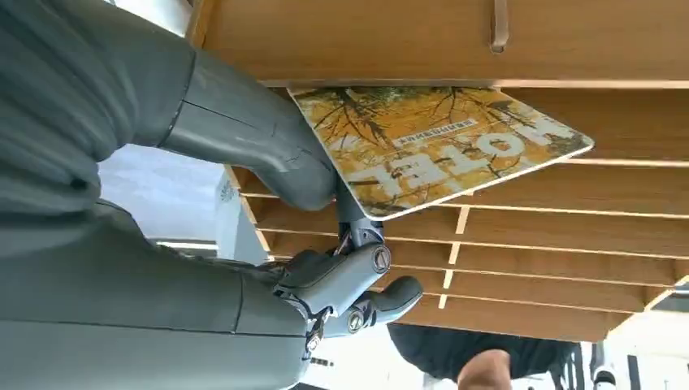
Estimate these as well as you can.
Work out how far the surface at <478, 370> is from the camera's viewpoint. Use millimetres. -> Approx. 743 mm
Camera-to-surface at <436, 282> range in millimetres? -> Approx. 222 mm
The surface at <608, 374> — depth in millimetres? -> Approx. 1460 mm
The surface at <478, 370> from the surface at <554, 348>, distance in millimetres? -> Approx. 206 mm
